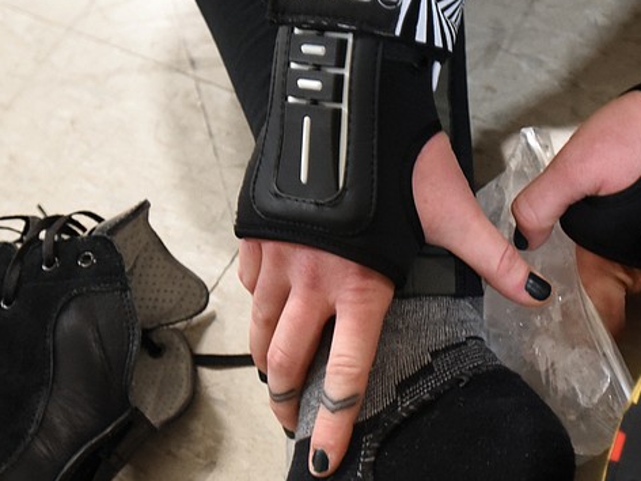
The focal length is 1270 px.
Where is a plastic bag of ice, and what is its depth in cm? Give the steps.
Pixel: (557, 322)
Endpoints: (507, 144), (595, 455)
Size in the image = sqrt((595 - 507)^2 + (455 - 144)^2) = 323 px
Real size ≈ 13.0 cm
Distance = focal length * real size / size in the image = 1270 * 13.0 / 323 = 51.1 cm
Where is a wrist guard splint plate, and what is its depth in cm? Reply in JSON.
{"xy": [357, 67], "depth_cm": 42.6}
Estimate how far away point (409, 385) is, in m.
0.46
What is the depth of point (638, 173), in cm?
44.6
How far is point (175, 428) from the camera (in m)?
0.54
